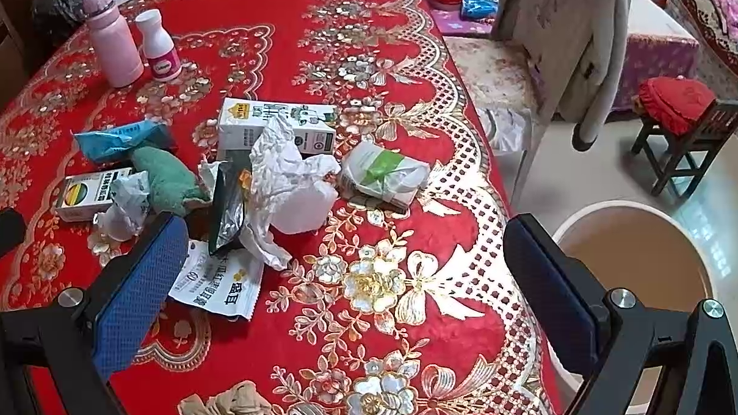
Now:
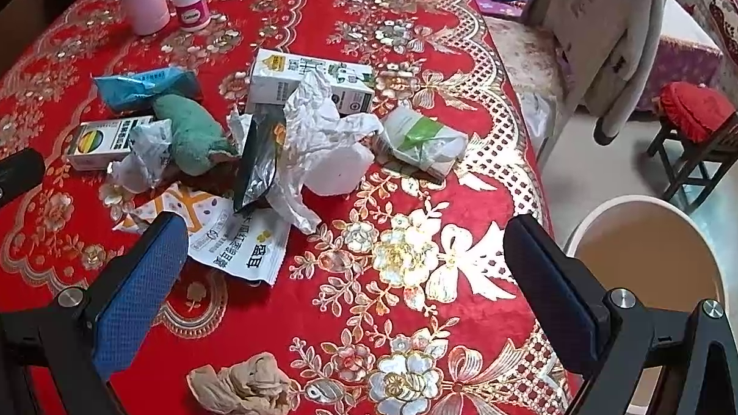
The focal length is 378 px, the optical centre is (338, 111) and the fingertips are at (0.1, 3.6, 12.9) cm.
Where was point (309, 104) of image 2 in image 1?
[273, 148]
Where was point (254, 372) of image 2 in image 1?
[236, 398]
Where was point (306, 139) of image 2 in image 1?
[270, 182]
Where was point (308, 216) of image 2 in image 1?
[278, 253]
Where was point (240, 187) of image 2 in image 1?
[214, 230]
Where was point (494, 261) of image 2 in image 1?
[461, 282]
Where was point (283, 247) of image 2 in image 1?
[258, 284]
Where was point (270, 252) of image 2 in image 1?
[246, 289]
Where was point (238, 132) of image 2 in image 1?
[208, 180]
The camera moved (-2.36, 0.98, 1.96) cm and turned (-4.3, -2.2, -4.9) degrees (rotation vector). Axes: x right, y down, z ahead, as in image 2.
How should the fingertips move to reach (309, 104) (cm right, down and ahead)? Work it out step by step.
Same point in image 1: (273, 148)
Lens distortion: small
With the camera's turn undone = (273, 148) rotated by (4.3, 2.2, 4.9) degrees = (286, 114)
Shift in x = 286 - 309 = -23 px
Pixels from centre = 286 - 338 = -52 px
Depth = (focal length · move right - pixels from centre · move ahead) / shift = (378 · (-2.36) - (-52) · 1.96) / (-23) = (-892.08 - (-101.92)) / (-23) = -790.16 / (-23) = 34.4 cm
Right of the camera = (x - centre x) · depth / focal length = (309 - 338) · 34.4 / 378 = -2.6 cm
Down from the camera = (y - centre y) · depth / focal length = (104 - 111) · 34.4 / 378 = -0.6 cm
Offset = (right, down, depth) - fingertips = (-2.6, -0.6, 34.4) - (0.1, 3.6, 12.9) = (-2.7, -4.2, 21.5) cm
If I closed now, would that point be between the fingertips? no
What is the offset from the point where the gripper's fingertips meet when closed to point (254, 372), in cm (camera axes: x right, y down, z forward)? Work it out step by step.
Same point in image 1: (236, 398)
Lens distortion: too large to triangulate
Depth by eye ≈ 18.4 cm
Right of the camera ≈ -5.1 cm
Down from the camera ≈ 15.8 cm
Offset = (right, down, depth) - fingertips = (-5.1, 15.8, 18.4) - (0.1, 3.6, 12.9) = (-5.2, 12.2, 5.5) cm
If I closed now, would that point be between the fingertips? no
